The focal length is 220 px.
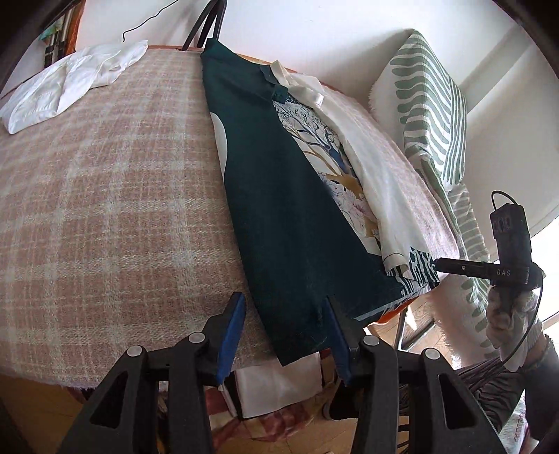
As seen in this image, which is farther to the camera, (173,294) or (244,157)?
(244,157)

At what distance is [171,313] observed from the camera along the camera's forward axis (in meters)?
0.103

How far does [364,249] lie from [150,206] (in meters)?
0.170

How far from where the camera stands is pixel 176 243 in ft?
0.401

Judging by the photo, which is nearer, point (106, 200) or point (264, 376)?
point (106, 200)

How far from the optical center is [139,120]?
6.04 inches

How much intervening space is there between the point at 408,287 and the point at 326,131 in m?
0.242

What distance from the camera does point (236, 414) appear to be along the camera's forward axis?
34.9cm

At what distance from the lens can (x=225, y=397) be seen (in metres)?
0.359

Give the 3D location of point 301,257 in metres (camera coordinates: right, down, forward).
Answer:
(0.013, 0.011, 0.147)

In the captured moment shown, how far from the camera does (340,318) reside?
0.305ft

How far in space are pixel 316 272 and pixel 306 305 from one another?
1.07 inches

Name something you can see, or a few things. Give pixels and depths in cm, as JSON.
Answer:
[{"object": "checked pink blanket", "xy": [104, 195], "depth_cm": 11.1}, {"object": "green-striped cloth", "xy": [429, 104], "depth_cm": 43.5}]

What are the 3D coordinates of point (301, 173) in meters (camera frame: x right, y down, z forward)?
(0.018, -0.064, 0.191)

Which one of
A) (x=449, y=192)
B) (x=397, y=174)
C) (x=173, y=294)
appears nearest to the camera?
(x=173, y=294)

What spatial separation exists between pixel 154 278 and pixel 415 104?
72.8cm

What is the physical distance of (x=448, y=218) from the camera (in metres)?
0.422

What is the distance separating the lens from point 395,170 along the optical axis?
1.186 ft
